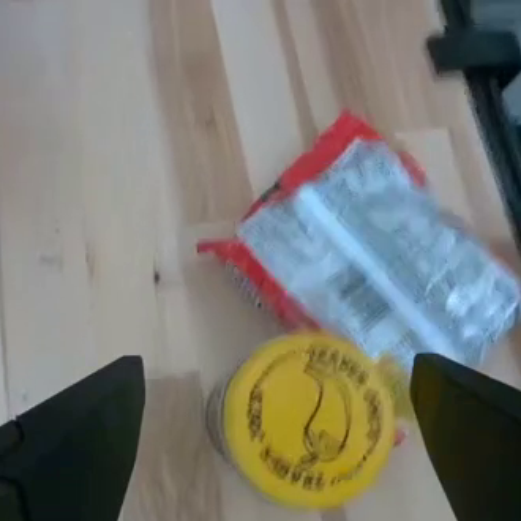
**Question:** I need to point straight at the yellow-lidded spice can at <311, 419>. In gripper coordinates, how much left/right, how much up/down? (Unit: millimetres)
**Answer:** In the gripper frame, pointing the fingers straight at the yellow-lidded spice can at <311, 419> calls for a shift of 9 mm right and 26 mm down.

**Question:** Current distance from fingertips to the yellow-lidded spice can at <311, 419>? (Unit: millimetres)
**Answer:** The distance from the fingertips to the yellow-lidded spice can at <311, 419> is 36 mm.

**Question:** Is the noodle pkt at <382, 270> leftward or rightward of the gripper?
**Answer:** The noodle pkt at <382, 270> is positioned to the gripper's right.

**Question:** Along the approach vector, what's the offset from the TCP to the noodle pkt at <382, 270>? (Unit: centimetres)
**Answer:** Along the tool axis, the noodle pkt at <382, 270> sits beyond the tool tip by 12.5 cm.

